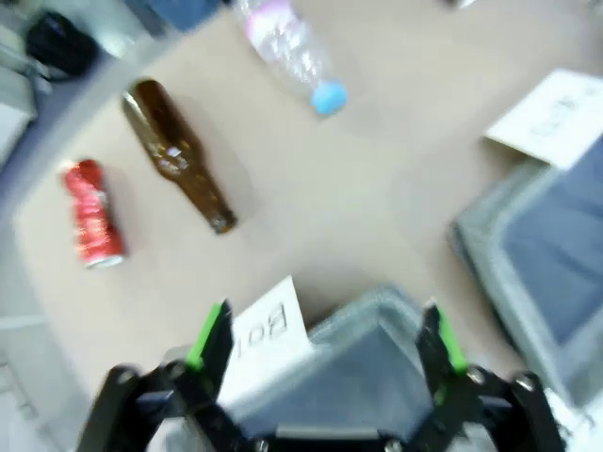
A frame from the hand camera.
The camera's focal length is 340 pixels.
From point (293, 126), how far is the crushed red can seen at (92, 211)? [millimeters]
The distance is about 238 mm.

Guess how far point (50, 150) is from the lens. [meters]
1.430 m from the camera.

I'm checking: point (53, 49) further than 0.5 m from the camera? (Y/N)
Y

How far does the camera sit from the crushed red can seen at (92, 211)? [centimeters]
33.1 cm, roughly.

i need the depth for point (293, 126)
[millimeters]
It's roughly 329 mm from the lens.

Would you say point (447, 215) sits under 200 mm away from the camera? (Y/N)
N

